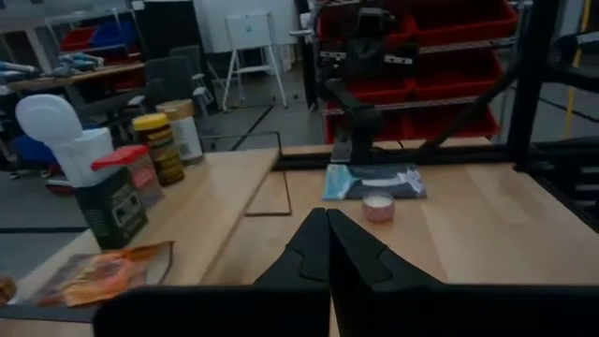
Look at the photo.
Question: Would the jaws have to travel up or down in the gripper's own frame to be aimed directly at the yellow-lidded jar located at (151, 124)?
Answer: down

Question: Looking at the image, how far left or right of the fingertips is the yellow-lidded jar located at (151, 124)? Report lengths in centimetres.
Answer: left: 23.0 centimetres

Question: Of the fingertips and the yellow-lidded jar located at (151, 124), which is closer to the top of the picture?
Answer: the yellow-lidded jar located at (151, 124)

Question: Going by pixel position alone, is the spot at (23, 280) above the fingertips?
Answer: no

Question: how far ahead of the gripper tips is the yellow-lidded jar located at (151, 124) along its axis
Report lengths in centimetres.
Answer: 33.7 centimetres

